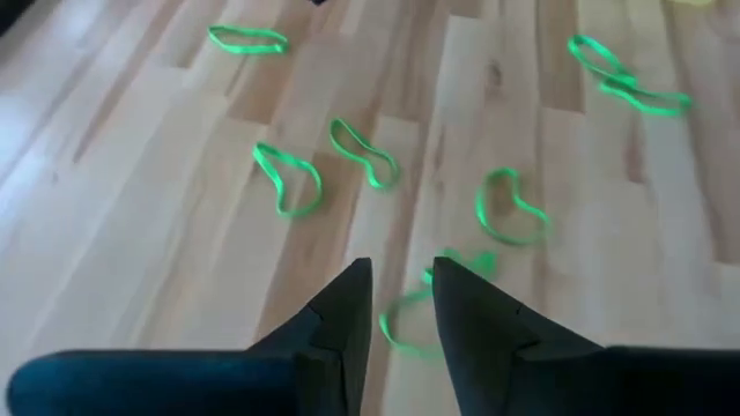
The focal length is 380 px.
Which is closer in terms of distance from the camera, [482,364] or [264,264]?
[482,364]

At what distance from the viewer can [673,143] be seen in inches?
12.39

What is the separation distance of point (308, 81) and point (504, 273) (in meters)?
0.230

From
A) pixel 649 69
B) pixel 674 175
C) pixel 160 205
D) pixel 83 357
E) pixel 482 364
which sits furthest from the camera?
pixel 649 69

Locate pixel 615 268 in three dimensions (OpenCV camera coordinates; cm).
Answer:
(17.3, 4.1, 26.5)

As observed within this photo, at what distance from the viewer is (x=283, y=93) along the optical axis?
1.075 ft

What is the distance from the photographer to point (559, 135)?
0.315 meters

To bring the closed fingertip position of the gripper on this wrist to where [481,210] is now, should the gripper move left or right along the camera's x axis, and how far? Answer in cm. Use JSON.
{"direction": "right", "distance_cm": 7.2}

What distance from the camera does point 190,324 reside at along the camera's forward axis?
24.0 centimetres

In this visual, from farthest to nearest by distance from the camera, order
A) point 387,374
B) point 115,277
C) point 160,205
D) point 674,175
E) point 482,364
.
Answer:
1. point 674,175
2. point 160,205
3. point 115,277
4. point 387,374
5. point 482,364

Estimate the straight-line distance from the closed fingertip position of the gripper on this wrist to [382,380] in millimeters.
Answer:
147

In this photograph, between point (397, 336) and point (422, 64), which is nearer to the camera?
point (397, 336)

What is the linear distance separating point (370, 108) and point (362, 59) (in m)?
0.059

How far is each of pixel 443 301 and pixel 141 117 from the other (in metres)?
0.320

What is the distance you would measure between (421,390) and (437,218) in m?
0.117

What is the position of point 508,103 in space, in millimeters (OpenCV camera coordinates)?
(120, -95, 329)

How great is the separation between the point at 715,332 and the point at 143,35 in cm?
52.2

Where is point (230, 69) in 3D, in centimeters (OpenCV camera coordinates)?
(-12.8, -12.8, 33.7)

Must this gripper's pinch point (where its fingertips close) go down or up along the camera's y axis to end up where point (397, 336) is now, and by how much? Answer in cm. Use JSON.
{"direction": "down", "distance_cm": 6.2}

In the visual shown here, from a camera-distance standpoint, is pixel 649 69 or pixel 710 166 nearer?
pixel 710 166

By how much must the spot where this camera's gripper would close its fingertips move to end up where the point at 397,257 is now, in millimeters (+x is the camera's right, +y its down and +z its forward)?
(7, 13, 155)

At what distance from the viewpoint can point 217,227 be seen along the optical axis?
0.888 feet

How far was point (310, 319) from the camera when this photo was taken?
67 millimetres

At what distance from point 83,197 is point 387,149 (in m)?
0.233

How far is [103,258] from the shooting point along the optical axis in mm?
257

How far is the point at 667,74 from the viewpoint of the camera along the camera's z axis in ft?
1.148

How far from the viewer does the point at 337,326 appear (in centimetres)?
6.5
